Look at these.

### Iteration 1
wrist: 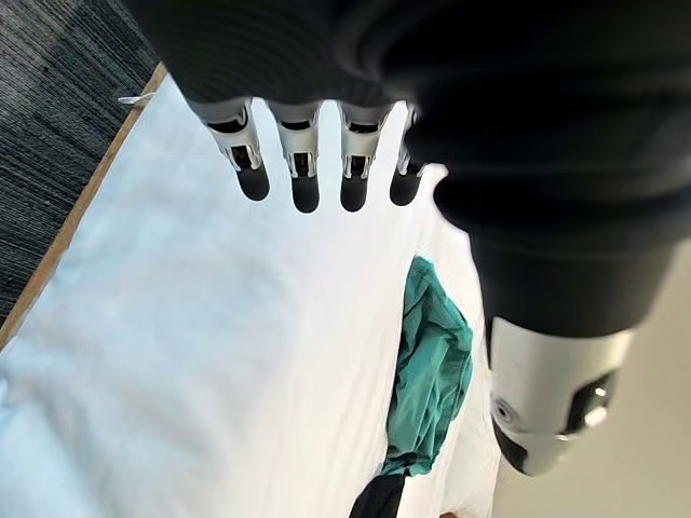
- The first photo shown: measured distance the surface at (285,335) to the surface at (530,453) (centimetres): 22.0

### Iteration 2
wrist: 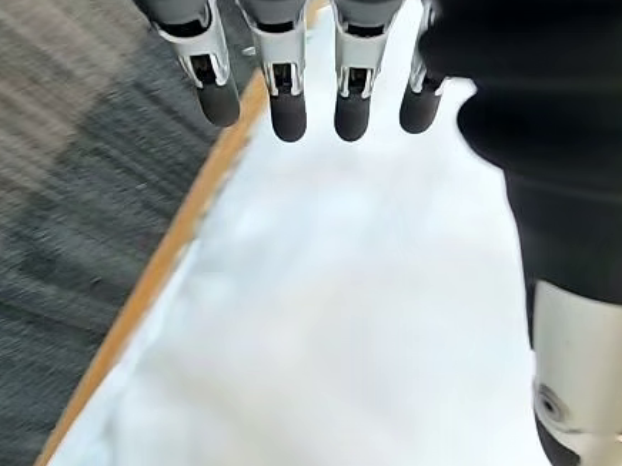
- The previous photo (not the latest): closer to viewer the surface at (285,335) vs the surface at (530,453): surface at (530,453)
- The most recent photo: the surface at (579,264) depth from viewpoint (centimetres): 6.1
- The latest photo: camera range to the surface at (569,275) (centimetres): 6.3
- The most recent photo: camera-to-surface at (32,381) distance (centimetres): 59.6
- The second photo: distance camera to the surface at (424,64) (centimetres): 6.6
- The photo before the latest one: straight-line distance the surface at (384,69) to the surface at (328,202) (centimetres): 28.4
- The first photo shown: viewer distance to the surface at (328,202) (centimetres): 33.7
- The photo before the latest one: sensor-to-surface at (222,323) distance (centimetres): 26.1
